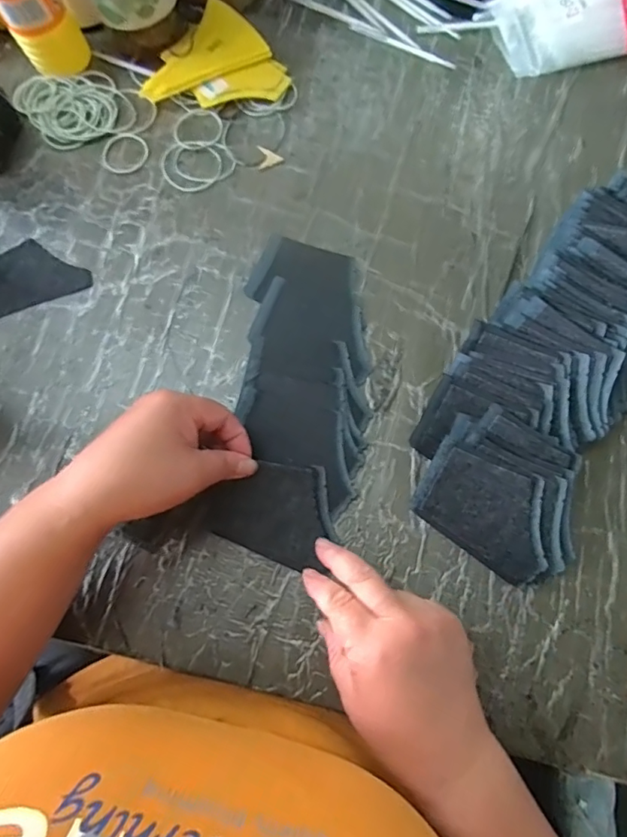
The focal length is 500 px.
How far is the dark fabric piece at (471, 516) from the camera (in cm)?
36.4
